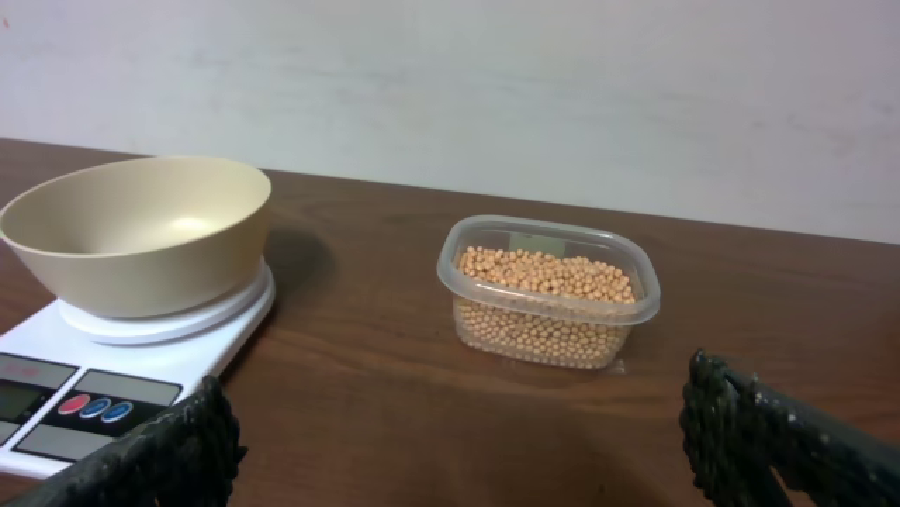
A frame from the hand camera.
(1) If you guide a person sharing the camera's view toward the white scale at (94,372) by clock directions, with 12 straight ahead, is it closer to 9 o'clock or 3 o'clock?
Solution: 9 o'clock
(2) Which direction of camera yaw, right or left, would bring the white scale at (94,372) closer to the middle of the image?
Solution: left
